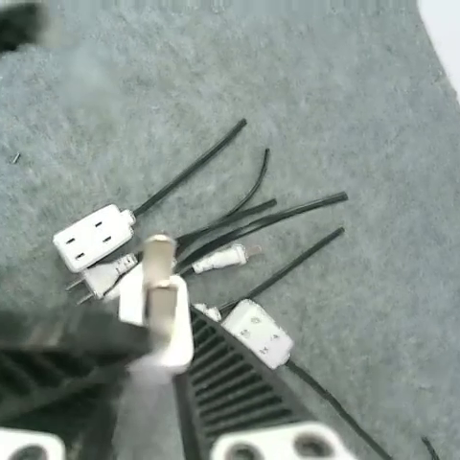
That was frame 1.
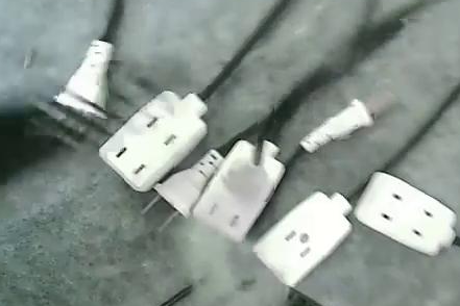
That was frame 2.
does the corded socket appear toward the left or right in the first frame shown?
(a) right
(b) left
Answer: b
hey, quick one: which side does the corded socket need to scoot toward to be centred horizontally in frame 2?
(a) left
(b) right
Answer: a
